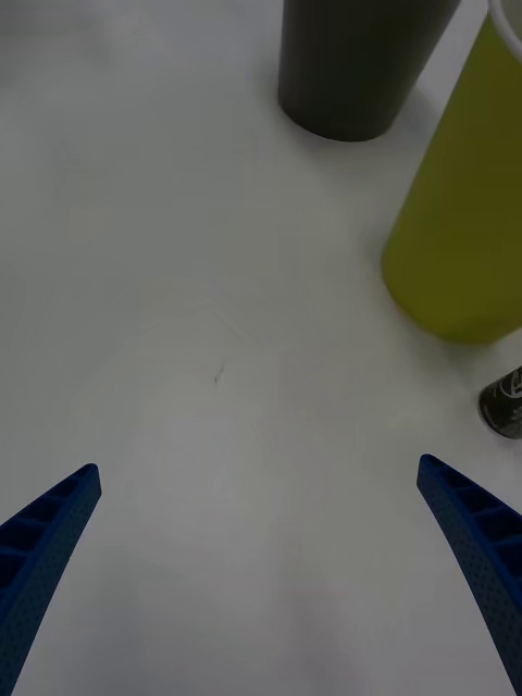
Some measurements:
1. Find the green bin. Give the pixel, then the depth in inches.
<461, 218>, 12 inches
